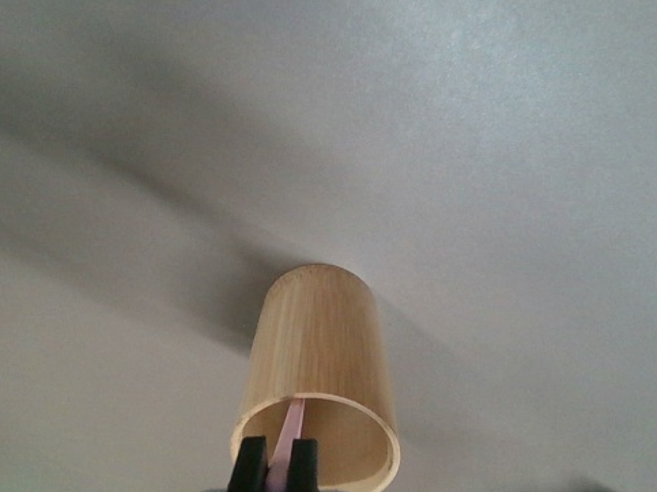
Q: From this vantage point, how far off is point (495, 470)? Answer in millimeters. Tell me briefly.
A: Seen from the camera, point (495, 470) lies at a depth of 418 mm.
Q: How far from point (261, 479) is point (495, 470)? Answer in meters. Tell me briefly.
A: Point (495, 470) and point (261, 479) are 0.34 m apart.
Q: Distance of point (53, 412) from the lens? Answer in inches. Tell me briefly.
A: The distance from the camera to point (53, 412) is 16 in.
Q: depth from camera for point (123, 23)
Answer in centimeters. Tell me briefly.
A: Looking through the camera, point (123, 23) is about 28 cm away.
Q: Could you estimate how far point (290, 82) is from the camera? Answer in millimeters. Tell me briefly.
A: Point (290, 82) lies at roughly 293 mm from the camera.
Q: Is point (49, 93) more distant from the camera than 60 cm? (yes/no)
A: no
